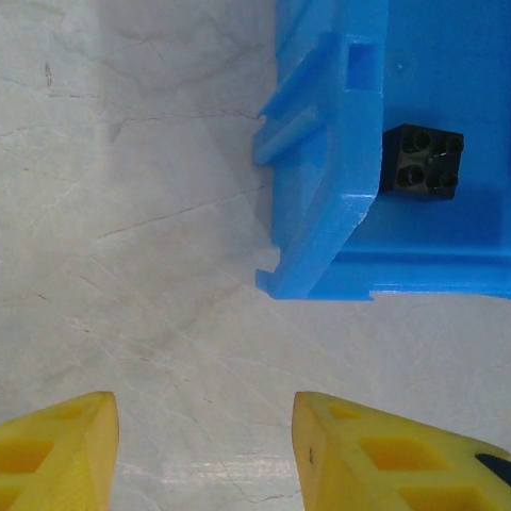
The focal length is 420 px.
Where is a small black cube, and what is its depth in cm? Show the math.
Location: (422, 157)
Edge pixels: (416, 197), (425, 127)
Span in the image = √((425 - 416)² + (197 - 127)²) = 71 px
Actual span ≈ 3.3 cm
Depth = focal length · actual span / span in the image = 420 · 3.3 / 71 = 19.5 cm
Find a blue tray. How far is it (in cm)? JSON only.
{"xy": [369, 68], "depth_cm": 10.0}
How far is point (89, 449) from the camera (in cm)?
7.2
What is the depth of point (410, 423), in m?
0.073
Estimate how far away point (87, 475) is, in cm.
7.1
